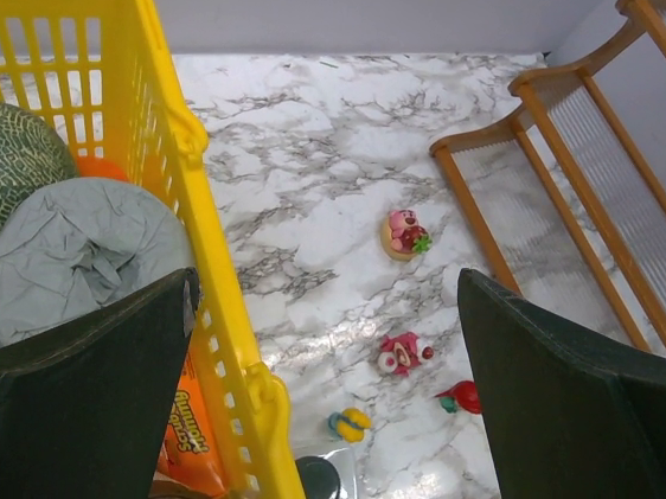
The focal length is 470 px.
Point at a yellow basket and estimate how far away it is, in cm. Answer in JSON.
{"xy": [111, 96], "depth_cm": 39.0}
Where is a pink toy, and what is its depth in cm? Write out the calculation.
Location: (404, 351)
Opposite edges: (380, 353), (433, 353)
Apparent size = 433 - 380 = 53 px
Real size ≈ 5.8 cm
Distance = focal length × real size / apparent size = 470 × 5.8 / 53 = 51.4 cm
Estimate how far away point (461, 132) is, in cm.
72.5
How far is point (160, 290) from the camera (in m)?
0.12
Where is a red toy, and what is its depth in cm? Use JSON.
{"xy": [465, 397], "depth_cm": 49.7}
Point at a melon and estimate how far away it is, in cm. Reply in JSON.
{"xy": [14, 154], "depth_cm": 30.7}
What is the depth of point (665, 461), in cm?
5.7
